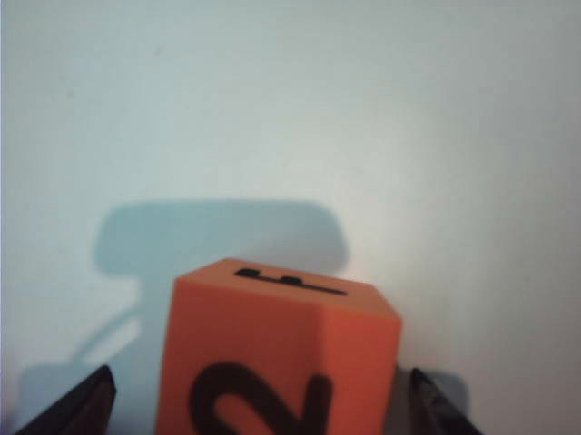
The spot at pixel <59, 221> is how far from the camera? 14.2 centimeters
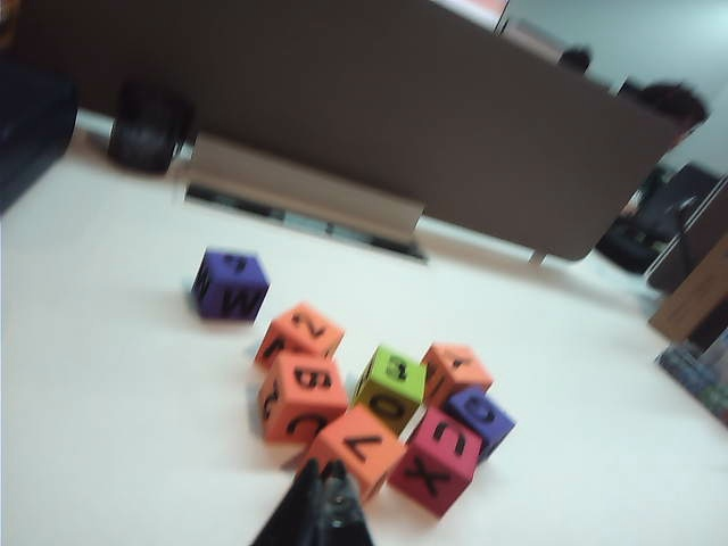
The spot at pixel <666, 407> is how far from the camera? 74.5 centimeters
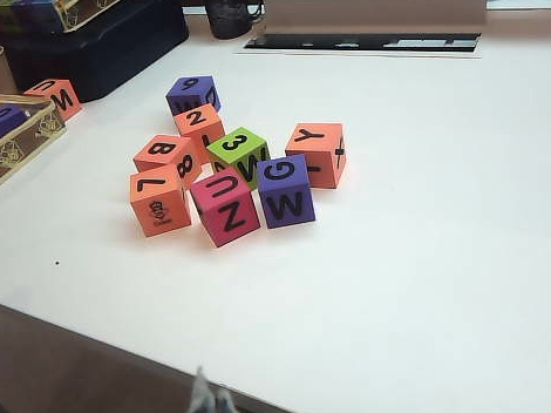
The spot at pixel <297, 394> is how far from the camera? 39.7 centimeters
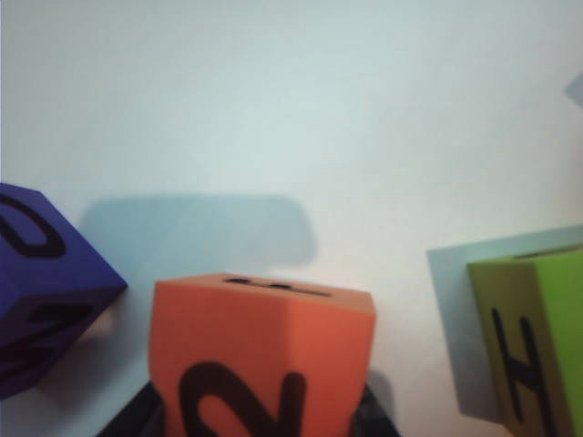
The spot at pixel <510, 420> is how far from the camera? 12.0 centimeters
